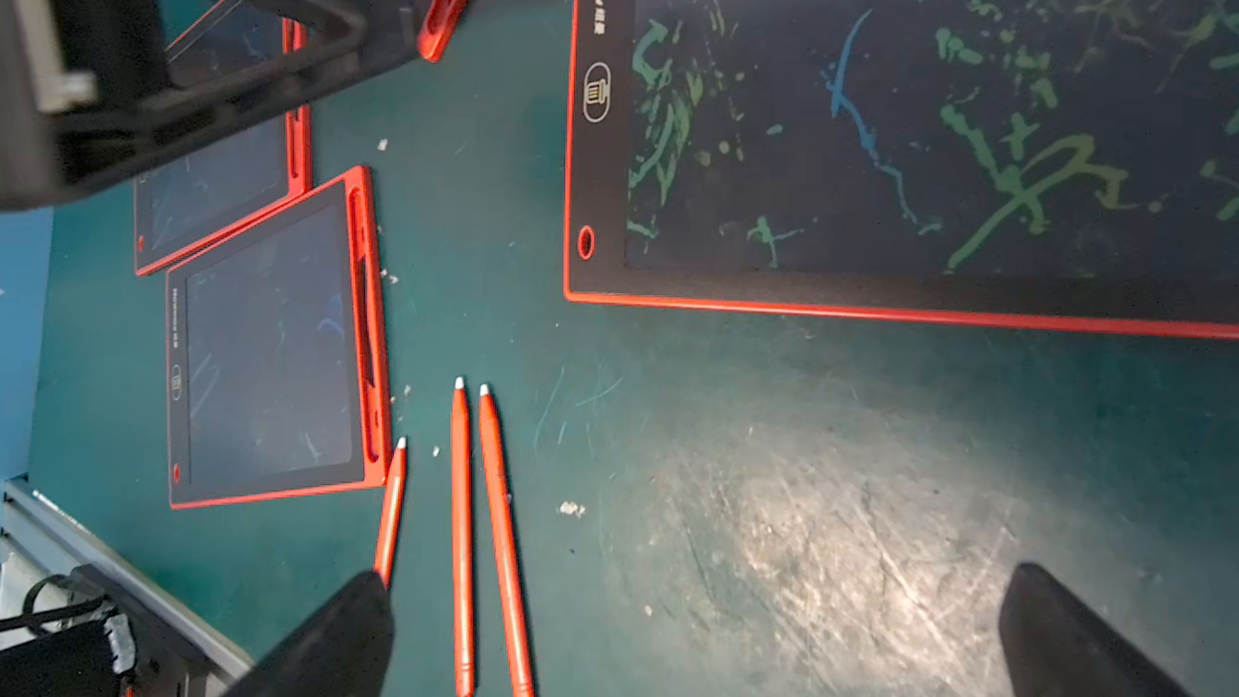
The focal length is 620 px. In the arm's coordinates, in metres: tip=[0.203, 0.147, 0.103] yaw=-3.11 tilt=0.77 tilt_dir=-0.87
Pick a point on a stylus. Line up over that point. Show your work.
Stylus: at (488, 404)
Where the gripper would land: (860, 486)
Error right in the image: about -0.152 m
Error up in the image: about 0.013 m
Image right, in the arm's axes = (cos(yaw), sin(yaw)) = (cos(-3.11), sin(-3.11)) = (-1.000, -0.032)
Image up, in the arm's axes = (-sin(yaw), cos(yaw)) = (0.032, -1.000)
Move = error right * image right + error up * image up = -0.152 * (-1.000, -0.032) + 0.013 * (0.032, -1.000) = (0.152, -0.008) m
Goal = tip + move = (0.203, 0.147) + (0.152, -0.008) = (0.355, 0.139) m
Distance to move = sqrt(0.152^2 + (-0.008)^2) = 0.152 m
Lined up before moving (within 0.02 m)? 0.152 >= 0.02, so no
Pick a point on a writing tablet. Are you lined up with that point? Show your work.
Writing tablet: at (278, 423)
Where the gripper would land: (860, 486)
Error right in the image: about -0.315 m
Error up in the image: about -0.007 m, after correcting for the viewing angle (in raw pixels, the point is above the landing spot)
Image right, in the arm's axes = (cos(yaw), sin(yaw)) = (cos(-3.11), sin(-3.11)) = (-1.000, -0.032)
Image up, in the arm's axes = (-sin(yaw), cos(yaw)) = (0.032, -1.000)
Move = error right * image right + error up * image up = -0.315 * (-1.000, -0.032) + (-0.007) * (0.032, -1.000) = (0.315, 0.017) m
Goal = tip + move = (0.203, 0.147) + (0.315, 0.017) = (0.518, 0.164) m
Distance to move = sqrt(0.315^2 + 0.017^2) = 0.315 m
Lined up (within 0.02 m)? 0.315 >= 0.02, so no
